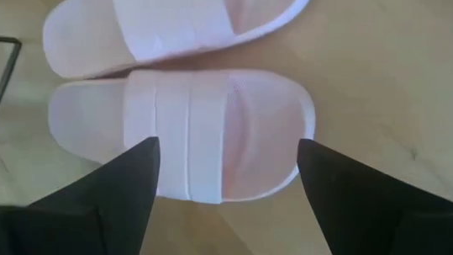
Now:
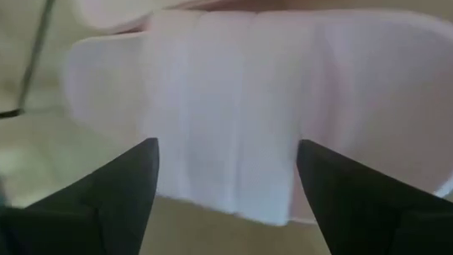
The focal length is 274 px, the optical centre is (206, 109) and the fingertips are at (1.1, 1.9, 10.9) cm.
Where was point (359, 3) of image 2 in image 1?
[245, 65]
